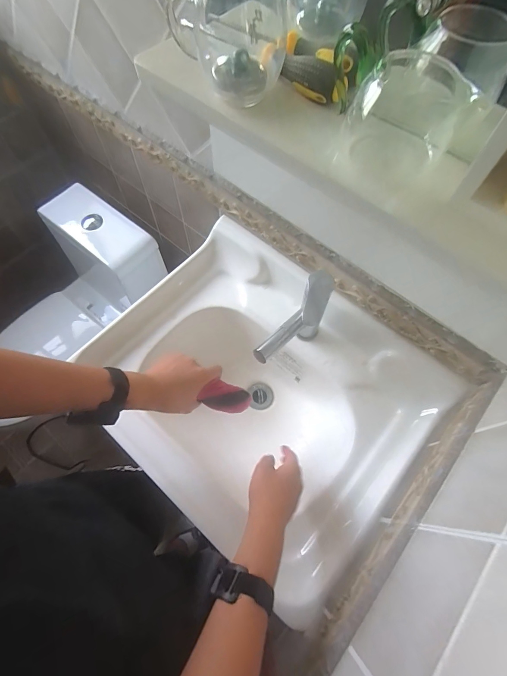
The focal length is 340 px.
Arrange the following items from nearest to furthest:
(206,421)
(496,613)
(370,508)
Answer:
(496,613), (370,508), (206,421)

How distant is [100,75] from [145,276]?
460mm

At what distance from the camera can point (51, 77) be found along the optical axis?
857 mm

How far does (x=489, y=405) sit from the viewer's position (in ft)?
1.551

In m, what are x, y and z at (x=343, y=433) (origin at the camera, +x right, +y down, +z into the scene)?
(0.172, 0.183, 0.647)

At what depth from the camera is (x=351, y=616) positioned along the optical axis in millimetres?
388

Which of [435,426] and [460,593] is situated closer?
[460,593]

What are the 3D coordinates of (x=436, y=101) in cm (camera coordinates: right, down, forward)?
(19.8, -25.7, 36.7)

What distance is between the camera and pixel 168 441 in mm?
609

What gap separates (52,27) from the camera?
0.727m

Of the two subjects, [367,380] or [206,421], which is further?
[206,421]

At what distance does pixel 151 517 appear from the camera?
1.995ft

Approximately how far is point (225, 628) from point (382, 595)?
17.5 cm

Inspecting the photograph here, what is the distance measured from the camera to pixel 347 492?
0.585 meters

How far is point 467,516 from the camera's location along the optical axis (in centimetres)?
34.0

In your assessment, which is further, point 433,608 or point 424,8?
point 433,608

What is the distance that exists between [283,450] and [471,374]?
34.4 centimetres

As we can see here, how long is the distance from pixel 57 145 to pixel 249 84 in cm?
128.4

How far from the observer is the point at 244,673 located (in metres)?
0.300

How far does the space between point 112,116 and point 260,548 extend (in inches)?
36.11

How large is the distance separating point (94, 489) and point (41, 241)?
3.926 feet

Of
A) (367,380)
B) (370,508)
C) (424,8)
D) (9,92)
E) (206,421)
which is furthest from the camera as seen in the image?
(9,92)

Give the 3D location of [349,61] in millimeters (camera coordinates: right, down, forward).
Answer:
(103, -295, 361)
